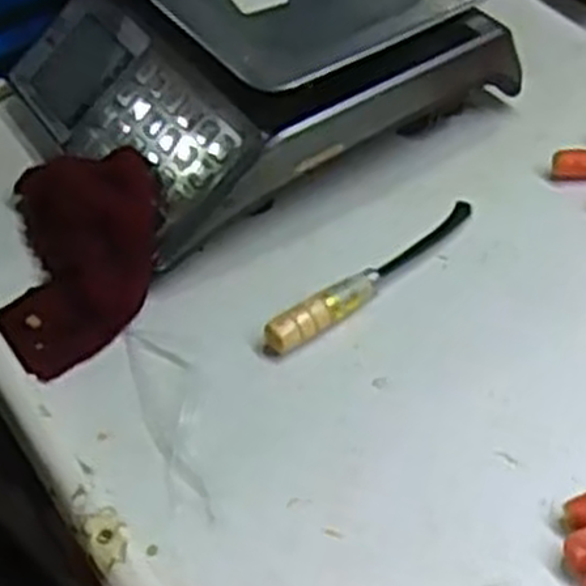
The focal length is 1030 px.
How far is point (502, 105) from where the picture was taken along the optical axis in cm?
87.7

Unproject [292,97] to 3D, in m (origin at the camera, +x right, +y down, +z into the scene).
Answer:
(0.000, -0.146, 0.769)

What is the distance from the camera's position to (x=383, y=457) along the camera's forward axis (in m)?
0.660

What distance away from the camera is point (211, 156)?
2.571 feet

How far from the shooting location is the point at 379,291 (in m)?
0.744

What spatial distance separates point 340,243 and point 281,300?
7.0 cm

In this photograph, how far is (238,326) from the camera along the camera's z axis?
0.733 meters

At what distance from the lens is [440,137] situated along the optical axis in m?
0.863

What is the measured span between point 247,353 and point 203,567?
0.162 m

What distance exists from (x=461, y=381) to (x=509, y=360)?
0.037 m

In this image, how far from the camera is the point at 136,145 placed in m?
0.814

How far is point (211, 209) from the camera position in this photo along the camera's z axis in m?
0.759

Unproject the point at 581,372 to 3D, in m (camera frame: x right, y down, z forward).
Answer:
(0.190, 0.052, 0.674)

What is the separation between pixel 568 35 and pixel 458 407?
1.412 feet

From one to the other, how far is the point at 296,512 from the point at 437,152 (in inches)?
13.81

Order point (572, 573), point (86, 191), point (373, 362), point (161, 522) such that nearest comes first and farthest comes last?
point (572, 573), point (161, 522), point (373, 362), point (86, 191)

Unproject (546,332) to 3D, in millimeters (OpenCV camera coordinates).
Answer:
(174, 27, 704)

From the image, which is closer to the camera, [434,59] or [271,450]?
[271,450]

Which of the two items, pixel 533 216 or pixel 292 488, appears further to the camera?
pixel 533 216

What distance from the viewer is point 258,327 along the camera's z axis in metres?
0.733

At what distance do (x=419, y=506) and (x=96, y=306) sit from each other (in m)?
0.277

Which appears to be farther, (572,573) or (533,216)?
(533,216)

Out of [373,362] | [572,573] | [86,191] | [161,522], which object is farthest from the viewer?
[86,191]
